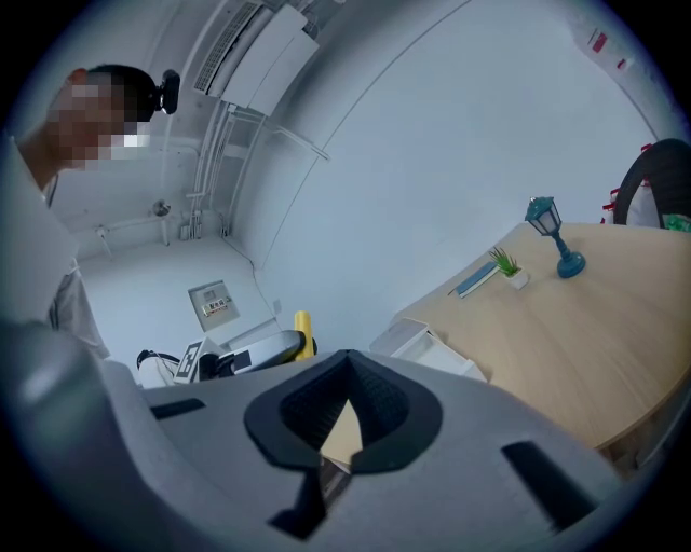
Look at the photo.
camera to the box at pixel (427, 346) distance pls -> 16.9 inches
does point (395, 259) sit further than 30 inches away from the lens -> Yes
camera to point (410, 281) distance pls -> 41.2 inches
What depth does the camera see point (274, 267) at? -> 73.8 inches
